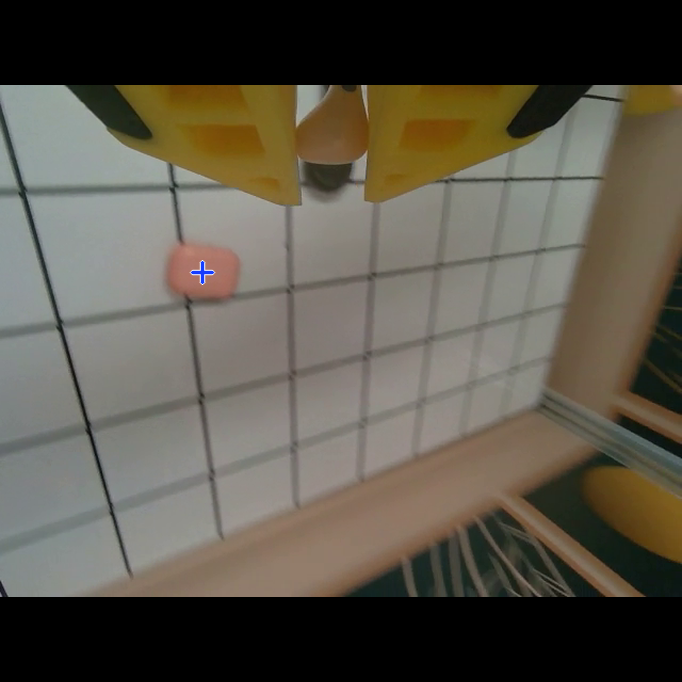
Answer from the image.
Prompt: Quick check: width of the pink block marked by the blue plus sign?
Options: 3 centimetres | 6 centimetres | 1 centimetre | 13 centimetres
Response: 6 centimetres

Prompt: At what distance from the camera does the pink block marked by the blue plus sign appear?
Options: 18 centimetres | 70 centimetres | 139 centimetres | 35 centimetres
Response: 35 centimetres

